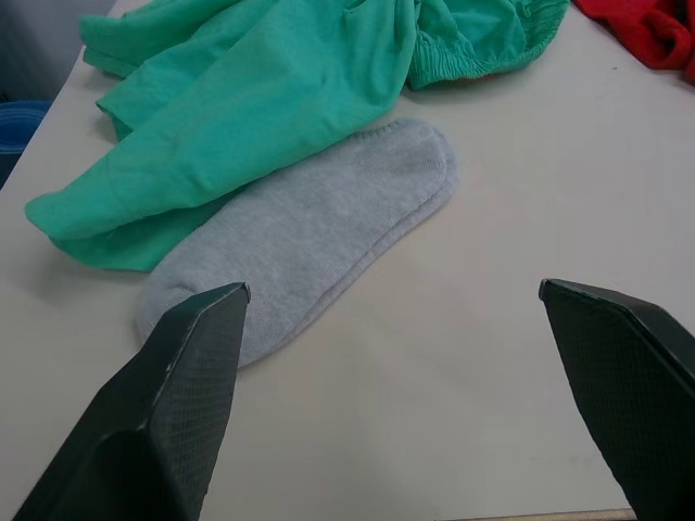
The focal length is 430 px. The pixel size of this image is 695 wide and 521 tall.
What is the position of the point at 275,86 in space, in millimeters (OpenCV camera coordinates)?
(-38, -91, 223)

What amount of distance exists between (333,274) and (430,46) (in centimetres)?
17.3

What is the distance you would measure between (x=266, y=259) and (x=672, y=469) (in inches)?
5.64

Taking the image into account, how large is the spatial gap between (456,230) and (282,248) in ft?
0.281

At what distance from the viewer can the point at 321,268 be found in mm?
176

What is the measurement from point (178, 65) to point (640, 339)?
0.294m

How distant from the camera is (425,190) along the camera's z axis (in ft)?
0.674

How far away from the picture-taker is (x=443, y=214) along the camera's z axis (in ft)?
0.704

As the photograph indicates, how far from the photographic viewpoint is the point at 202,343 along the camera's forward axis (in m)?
0.072

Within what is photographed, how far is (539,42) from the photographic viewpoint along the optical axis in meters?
0.275

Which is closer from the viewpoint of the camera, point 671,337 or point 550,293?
point 671,337

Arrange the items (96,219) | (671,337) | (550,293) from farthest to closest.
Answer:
(96,219)
(550,293)
(671,337)

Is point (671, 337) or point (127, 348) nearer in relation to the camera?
point (671, 337)

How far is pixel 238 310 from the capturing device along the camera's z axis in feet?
0.309

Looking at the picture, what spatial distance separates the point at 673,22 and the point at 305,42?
0.909ft

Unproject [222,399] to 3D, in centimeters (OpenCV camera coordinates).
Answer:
(-2.4, 2.6, 8.0)

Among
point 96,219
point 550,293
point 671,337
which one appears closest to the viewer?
point 671,337

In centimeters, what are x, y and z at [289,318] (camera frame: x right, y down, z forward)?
(-2.2, 2.3, 16.5)

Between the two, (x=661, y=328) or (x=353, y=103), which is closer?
(x=661, y=328)

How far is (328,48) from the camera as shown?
25.1 cm

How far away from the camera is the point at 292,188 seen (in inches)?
8.05

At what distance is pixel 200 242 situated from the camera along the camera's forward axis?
0.183 metres

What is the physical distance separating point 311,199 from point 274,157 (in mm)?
26
